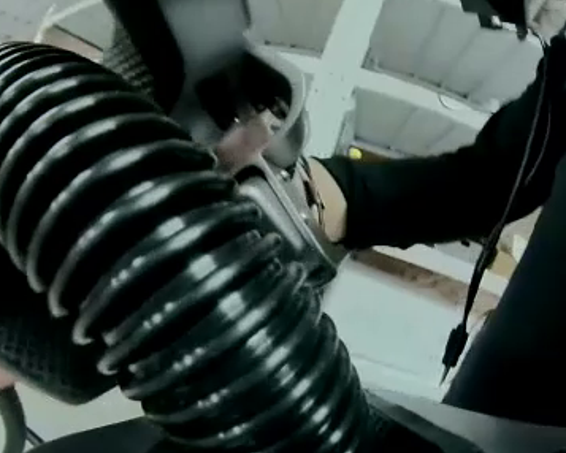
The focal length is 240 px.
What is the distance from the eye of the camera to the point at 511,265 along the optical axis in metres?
0.634

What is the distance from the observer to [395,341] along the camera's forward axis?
0.698m

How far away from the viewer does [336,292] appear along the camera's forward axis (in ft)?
2.398

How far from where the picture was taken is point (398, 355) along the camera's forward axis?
69.8 cm

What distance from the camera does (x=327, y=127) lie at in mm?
681

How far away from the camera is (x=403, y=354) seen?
694 mm

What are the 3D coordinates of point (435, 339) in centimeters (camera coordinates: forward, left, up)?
(67.8, -53.5, -38.5)

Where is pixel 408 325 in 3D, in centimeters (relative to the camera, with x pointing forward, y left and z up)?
(68.7, -41.9, -32.3)

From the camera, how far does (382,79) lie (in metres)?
0.655

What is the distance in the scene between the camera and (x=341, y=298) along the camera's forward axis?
0.728 meters

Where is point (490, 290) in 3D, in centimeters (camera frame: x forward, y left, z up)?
(58.3, -66.1, -18.1)

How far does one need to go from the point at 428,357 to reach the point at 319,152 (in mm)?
797

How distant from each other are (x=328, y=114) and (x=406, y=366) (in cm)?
88.3

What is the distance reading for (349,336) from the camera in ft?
2.407
